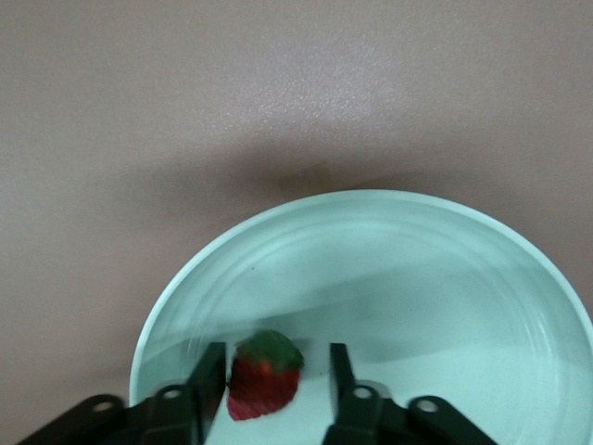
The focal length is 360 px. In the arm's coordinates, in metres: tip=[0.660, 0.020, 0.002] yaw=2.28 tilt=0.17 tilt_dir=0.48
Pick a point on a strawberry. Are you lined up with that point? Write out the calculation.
Strawberry: pixel (265, 376)
Where the gripper would land: (276, 362)
Offset right in the picture ≈ -0.002 m
Offset up in the picture ≈ 0.011 m (measured parallel to the ground, though from here the point appears below the landing spot)
Picture right, in the arm's axes = (cos(yaw), sin(yaw)) = (cos(2.28), sin(2.28)) = (-0.651, 0.759)
Picture up, in the arm's axes = (-sin(yaw), cos(yaw)) = (-0.759, -0.651)
Move = offset right * picture right + offset up * picture up = -0.002 * (-0.651, 0.759) + 0.011 * (-0.759, -0.651) = (-0.007, -0.009) m
New position = tip + move = (0.660, 0.020) + (-0.007, -0.009) = (0.653, 0.011) m
Length of the move = sqrt((-0.007)^2 + (-0.009)^2) = 0.011 m
Lined up (within 0.02 m)? 0.011 < 0.02, so yes
